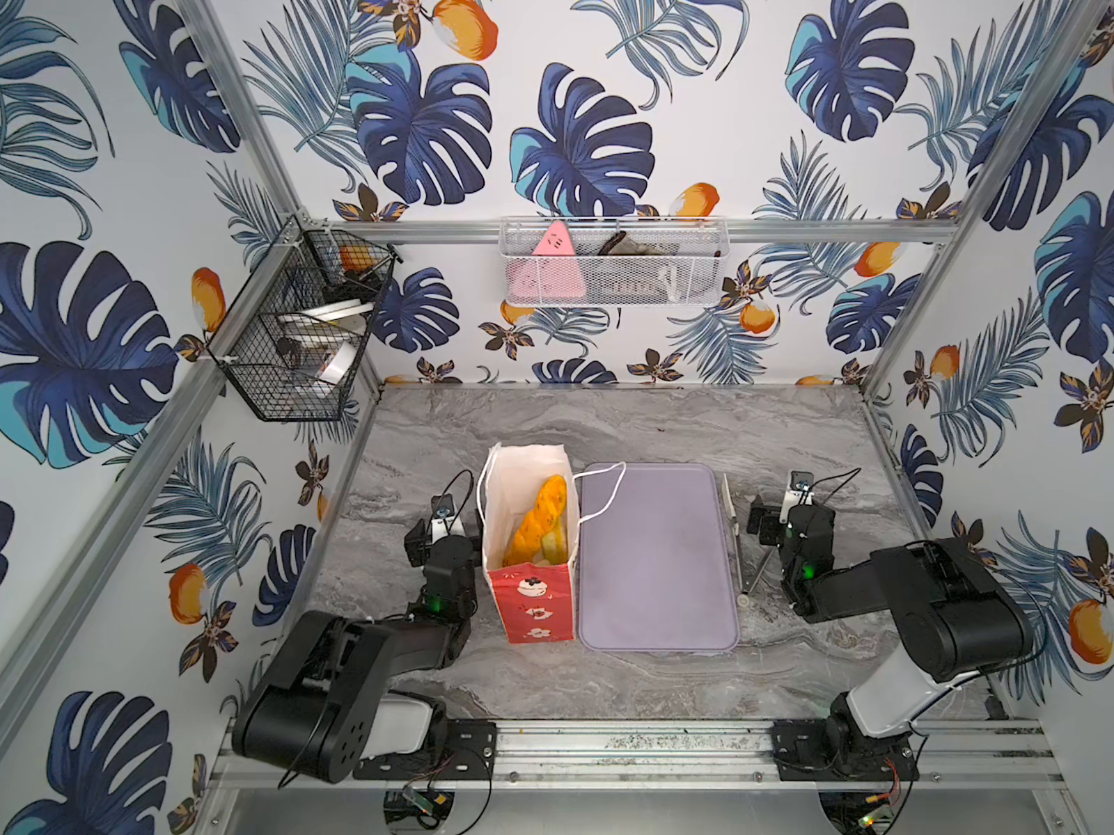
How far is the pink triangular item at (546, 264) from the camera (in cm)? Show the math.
Actual size ≈ 11.9 cm
Edge pixels: (546, 229), (546, 300)
Size in the image = 300 - 229 = 71 px
Focal length ≈ 520 px
Distance = focal length × actual size / size in the image = 520 × 11.9 / 71 = 87.2 cm
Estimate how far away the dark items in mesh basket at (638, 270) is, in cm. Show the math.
Actual size ≈ 11.1 cm
Edge pixels: (638, 241), (638, 300)
Size in the image = 300 - 241 = 59 px
Distance = focal length × actual size / size in the image = 520 × 11.1 / 59 = 97.8 cm
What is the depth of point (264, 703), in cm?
44.1
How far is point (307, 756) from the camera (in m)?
0.419
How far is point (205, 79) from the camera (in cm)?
74.5
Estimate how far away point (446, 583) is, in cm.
68.4
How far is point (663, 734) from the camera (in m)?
0.779
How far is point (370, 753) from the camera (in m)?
0.538
